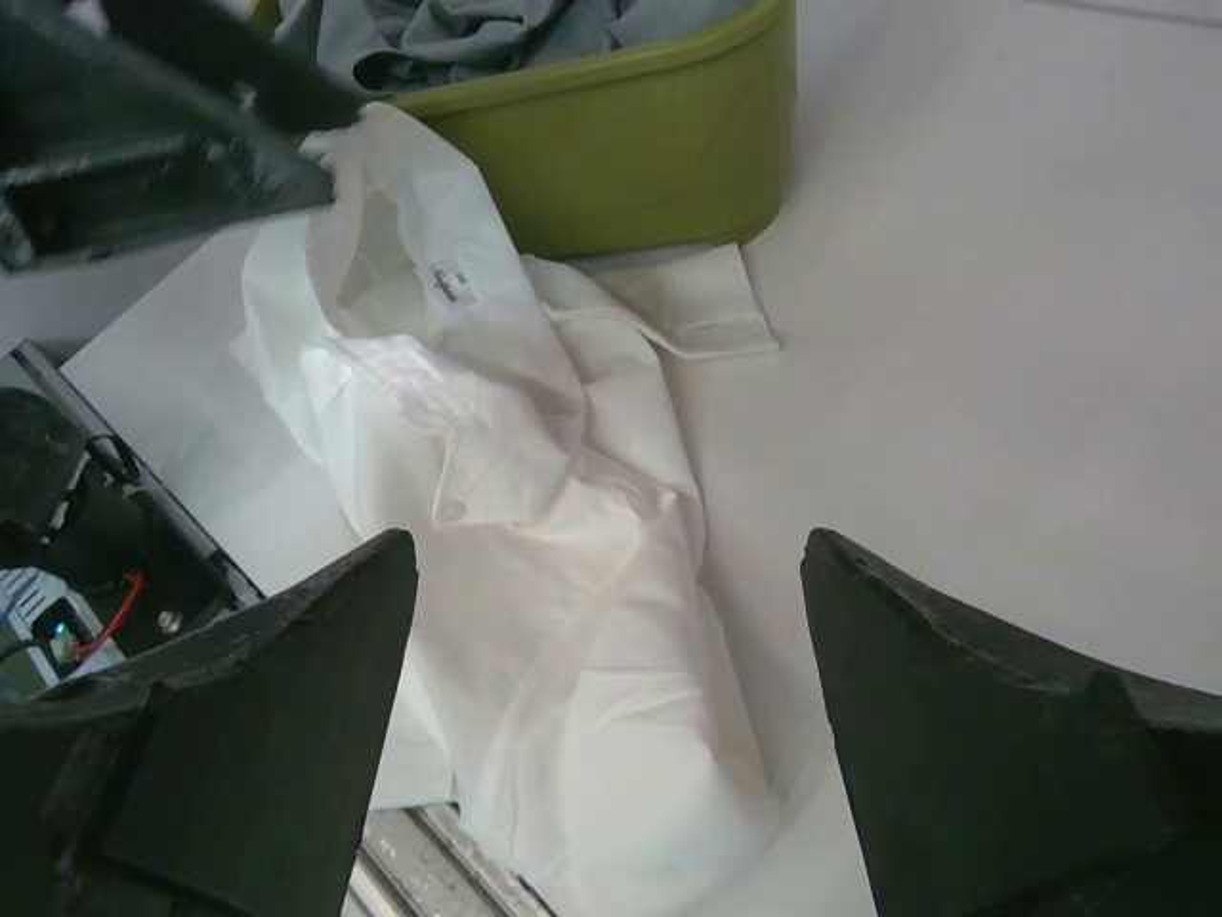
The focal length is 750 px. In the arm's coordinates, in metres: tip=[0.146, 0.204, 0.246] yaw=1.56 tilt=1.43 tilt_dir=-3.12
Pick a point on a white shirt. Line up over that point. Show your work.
White shirt: pixel (554, 554)
Spot straight below the gripper: (713, 714)
Gap right in the picture ≈ -0.083 m
Gap up in the picture ≈ 0.095 m
Picture right, in the arm's axes = (cos(yaw), sin(yaw)) = (cos(1.56), sin(1.56)) = (0.011, 1.000)
Picture up, in the arm's axes = (-sin(yaw), cos(yaw)) = (-1.000, 0.011)
Move = gap right × picture right + gap up × picture up = -0.083 × (0.011, 1.000) + 0.095 × (-1.000, 0.011) = (-0.096, -0.082) m
Goal = tip + move = (0.146, 0.204) + (-0.096, -0.082) = (0.050, 0.122) m
Length of the move = √((-0.096)² + (-0.082)²) = 0.126 m
Lined up to begin with (within 0.02 m)? 0.126 ≥ 0.02, so no
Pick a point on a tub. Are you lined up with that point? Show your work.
Tub: pixel (631, 115)
Spot straight below the gripper: (713, 714)
Gap right in the picture ≈ -0.017 m
Gap up in the picture ≈ 0.310 m
Picture right, in the arm's axes = (cos(yaw), sin(yaw)) = (cos(1.56), sin(1.56)) = (0.011, 1.000)
Picture up, in the arm's axes = (-sin(yaw), cos(yaw)) = (-1.000, 0.011)
Move = gap right × picture right + gap up × picture up = -0.017 × (0.011, 1.000) + 0.310 × (-1.000, 0.011) = (-0.310, -0.014) m
Goal = tip + move = (0.146, 0.204) + (-0.310, -0.014) = (-0.164, 0.190) m
Length of the move = √((-0.310)² + (-0.014)²) = 0.310 m
Lined up (within 0.02 m)? 0.310 ≥ 0.02, so no
